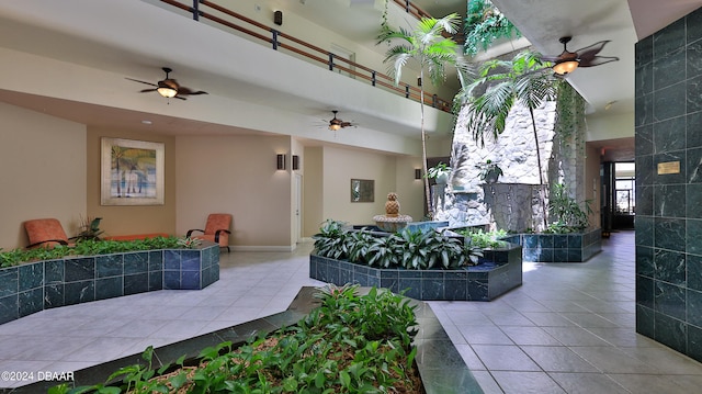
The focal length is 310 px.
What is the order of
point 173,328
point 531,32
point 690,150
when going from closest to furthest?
point 690,150
point 173,328
point 531,32

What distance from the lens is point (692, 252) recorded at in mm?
2473

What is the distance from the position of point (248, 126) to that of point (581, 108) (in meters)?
8.05

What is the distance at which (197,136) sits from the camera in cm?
741

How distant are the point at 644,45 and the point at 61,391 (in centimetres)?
455

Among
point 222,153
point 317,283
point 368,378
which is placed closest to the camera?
point 368,378

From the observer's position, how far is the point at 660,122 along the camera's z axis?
8.89 feet

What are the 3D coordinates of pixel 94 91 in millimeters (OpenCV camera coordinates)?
(-3843, -1580, 4688)

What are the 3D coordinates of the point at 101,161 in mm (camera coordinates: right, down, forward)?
(-5239, -737, 6559)

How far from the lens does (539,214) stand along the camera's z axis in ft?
23.4

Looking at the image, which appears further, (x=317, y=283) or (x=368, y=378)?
(x=317, y=283)

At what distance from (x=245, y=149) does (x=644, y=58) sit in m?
6.93

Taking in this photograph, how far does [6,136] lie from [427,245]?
6.57 meters

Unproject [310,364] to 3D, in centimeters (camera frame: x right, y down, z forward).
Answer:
(-17, 69, 129)

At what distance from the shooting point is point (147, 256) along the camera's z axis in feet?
14.1

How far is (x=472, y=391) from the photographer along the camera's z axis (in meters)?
1.27

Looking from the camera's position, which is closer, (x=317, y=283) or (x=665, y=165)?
(x=665, y=165)

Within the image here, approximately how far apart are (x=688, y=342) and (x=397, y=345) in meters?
2.69

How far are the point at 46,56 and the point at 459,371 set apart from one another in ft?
19.9

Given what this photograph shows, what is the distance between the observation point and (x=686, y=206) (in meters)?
2.52

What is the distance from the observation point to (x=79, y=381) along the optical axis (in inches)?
51.0

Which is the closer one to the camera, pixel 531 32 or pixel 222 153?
pixel 531 32

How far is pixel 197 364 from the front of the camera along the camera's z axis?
58.8 inches
